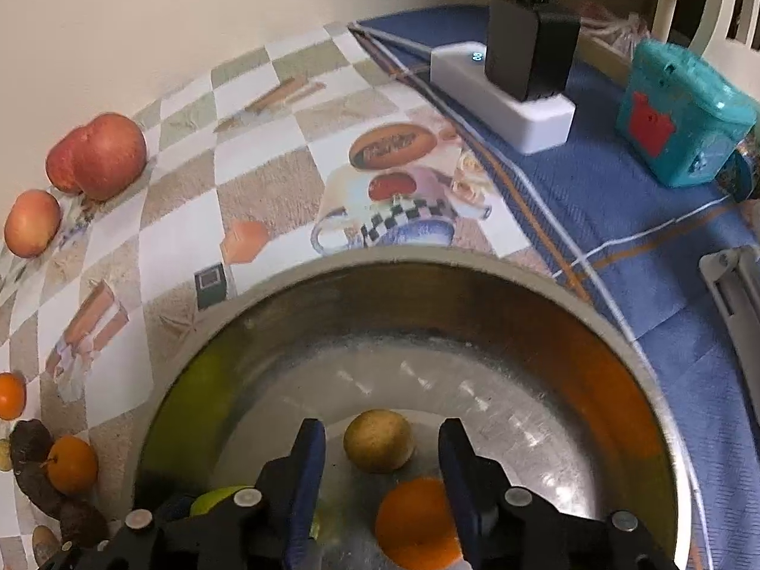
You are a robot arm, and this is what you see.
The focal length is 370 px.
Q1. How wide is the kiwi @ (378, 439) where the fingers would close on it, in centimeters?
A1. ~2.7 cm.

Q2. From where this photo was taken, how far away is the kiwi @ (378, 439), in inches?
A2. ~5.2 in.

